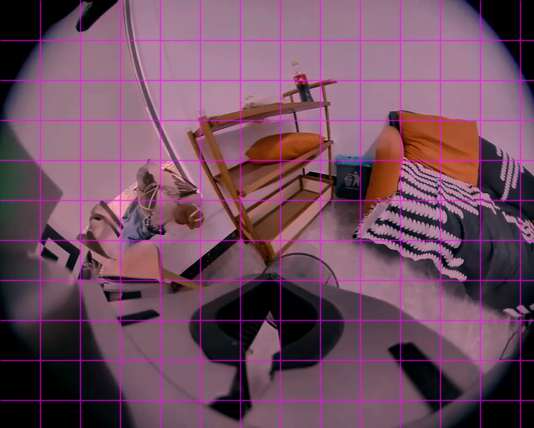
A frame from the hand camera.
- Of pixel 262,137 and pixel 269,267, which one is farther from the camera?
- Pixel 262,137.
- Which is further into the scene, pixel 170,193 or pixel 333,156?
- Pixel 333,156.
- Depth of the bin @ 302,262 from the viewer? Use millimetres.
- 415 millimetres.
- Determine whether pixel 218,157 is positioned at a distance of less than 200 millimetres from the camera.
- No.
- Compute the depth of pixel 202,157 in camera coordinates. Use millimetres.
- 470 millimetres.
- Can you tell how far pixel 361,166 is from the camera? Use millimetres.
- 716 millimetres.
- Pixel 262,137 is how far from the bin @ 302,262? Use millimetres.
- 715 millimetres.
